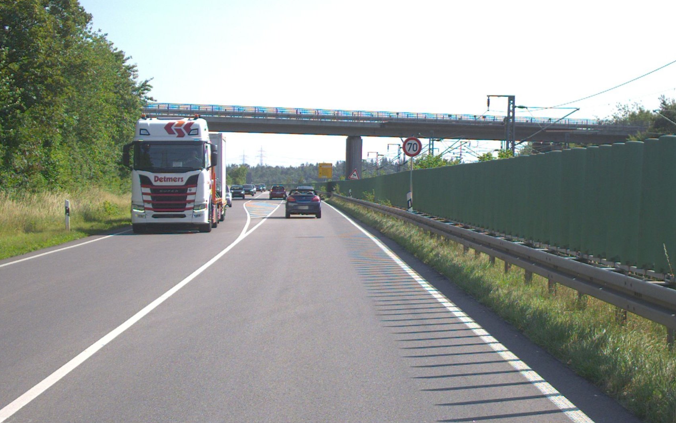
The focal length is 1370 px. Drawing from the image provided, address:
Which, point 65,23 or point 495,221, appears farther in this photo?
point 65,23

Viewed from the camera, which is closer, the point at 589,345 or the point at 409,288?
the point at 589,345

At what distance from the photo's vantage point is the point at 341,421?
8.80m

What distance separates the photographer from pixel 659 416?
29.7 ft

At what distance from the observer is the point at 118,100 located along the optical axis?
72999mm

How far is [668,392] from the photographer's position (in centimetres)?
950

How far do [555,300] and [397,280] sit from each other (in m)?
5.15

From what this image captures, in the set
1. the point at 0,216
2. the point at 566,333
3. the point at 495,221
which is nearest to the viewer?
the point at 566,333

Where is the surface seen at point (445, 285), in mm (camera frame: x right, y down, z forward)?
(1606, 1103, 20593)

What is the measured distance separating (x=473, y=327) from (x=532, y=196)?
18.1 feet

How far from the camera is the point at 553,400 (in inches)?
386

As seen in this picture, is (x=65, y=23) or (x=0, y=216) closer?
(x=0, y=216)

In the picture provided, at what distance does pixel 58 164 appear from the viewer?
56.6 metres

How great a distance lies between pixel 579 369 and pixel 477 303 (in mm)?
6106

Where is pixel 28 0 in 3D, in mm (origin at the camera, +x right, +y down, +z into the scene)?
(-10957, -7408, 48600)

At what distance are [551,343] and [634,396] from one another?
10.9 feet

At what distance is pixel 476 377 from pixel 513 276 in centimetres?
963

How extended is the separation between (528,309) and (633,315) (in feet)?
7.75

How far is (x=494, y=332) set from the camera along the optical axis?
46.5ft

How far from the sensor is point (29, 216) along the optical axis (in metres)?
40.2

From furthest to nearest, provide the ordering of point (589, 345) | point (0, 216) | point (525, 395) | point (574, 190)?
point (0, 216) > point (574, 190) > point (589, 345) > point (525, 395)

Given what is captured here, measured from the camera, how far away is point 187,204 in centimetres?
4402

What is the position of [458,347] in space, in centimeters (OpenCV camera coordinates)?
(114, 127, 1293)
